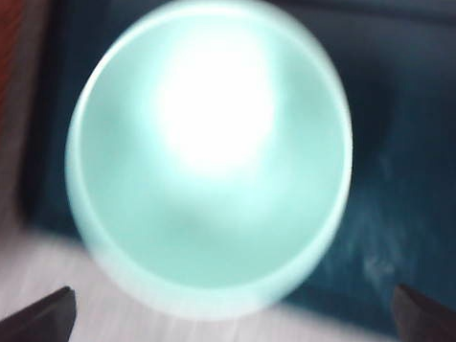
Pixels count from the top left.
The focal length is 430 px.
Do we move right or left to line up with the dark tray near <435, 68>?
I'm going with right.

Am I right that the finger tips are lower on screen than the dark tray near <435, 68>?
Yes.

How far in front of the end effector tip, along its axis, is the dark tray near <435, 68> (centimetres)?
Approx. 10cm.

